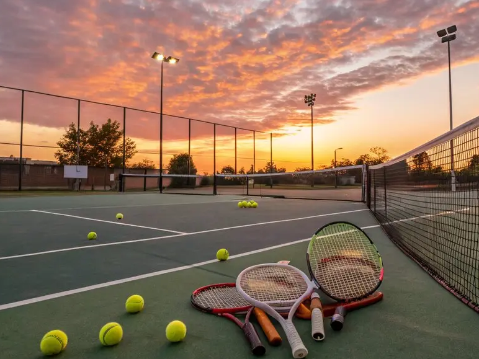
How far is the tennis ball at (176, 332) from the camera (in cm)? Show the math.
Opposite edges: (176, 319), (176, 342)
Real span ≈ 14.7 cm
Apparent span = 342 − 319 = 23 px
Focal length ≈ 320 px
Depth = focal length × real span ÷ apparent span = 320 × 14.7 ÷ 23 = 204.5 cm
